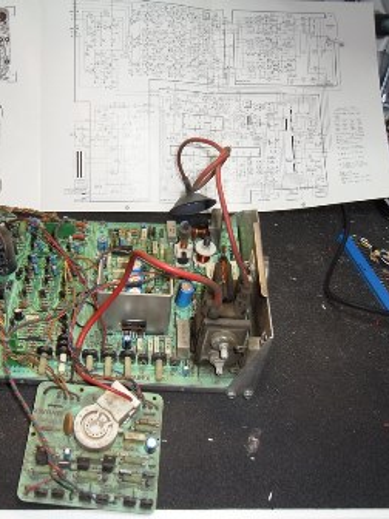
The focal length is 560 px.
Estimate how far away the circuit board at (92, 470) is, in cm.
49.1
